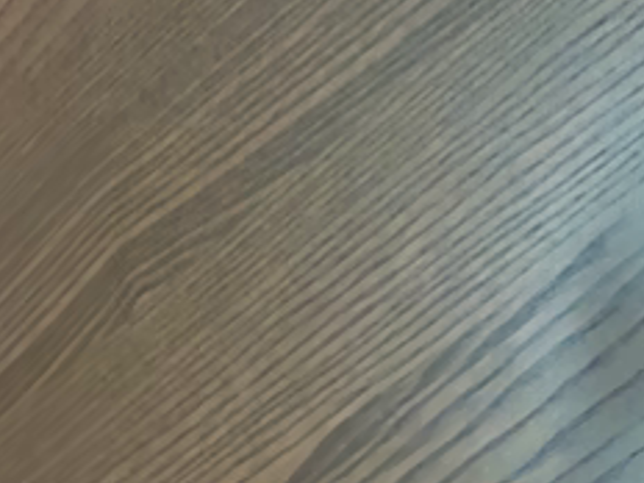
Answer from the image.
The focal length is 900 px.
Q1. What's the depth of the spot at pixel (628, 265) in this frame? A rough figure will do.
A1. 26 cm.

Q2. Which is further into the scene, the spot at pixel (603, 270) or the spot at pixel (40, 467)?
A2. The spot at pixel (40, 467).

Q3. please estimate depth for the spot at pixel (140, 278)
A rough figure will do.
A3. 35 cm.

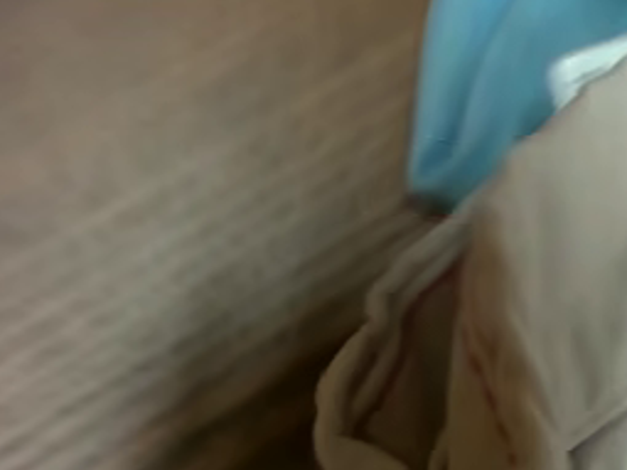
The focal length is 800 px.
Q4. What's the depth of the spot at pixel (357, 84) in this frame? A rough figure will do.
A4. 15 cm.

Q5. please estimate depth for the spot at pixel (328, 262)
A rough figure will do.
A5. 14 cm.

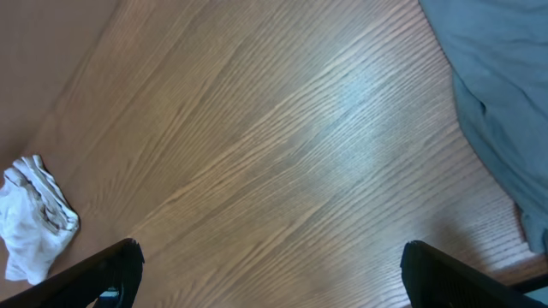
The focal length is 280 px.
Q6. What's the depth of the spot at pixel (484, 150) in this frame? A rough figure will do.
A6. 33 cm.

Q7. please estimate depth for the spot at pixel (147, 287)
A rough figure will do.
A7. 61 cm.

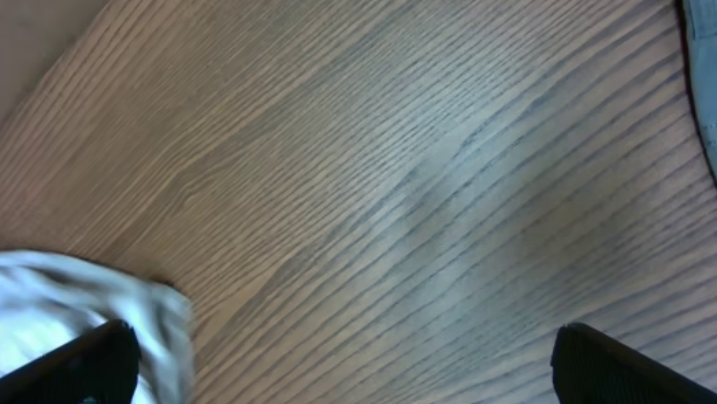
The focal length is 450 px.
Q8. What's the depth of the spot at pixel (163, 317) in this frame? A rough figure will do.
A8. 34 cm.

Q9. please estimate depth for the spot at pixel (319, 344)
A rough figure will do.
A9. 31 cm.

